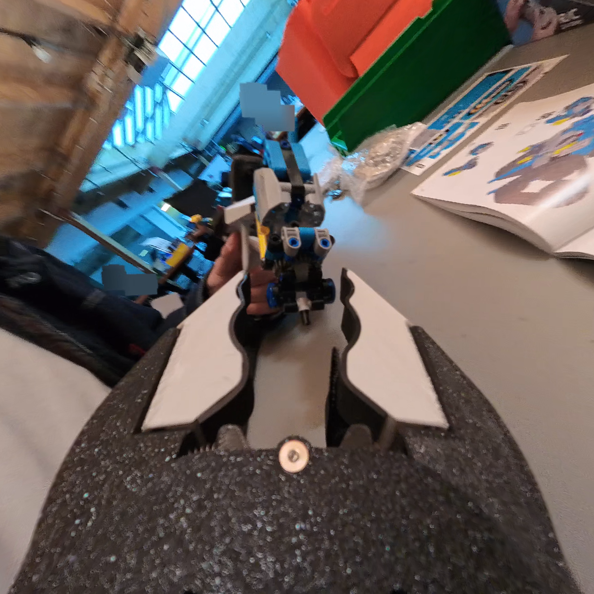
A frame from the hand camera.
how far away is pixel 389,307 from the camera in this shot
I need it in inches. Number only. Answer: 4.0
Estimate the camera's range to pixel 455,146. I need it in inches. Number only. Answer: 12.0
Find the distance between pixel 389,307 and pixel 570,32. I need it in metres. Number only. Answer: 0.444
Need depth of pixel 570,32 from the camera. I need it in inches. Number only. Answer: 11.1
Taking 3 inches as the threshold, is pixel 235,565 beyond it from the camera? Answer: no
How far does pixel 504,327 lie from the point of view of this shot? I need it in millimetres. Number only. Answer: 145
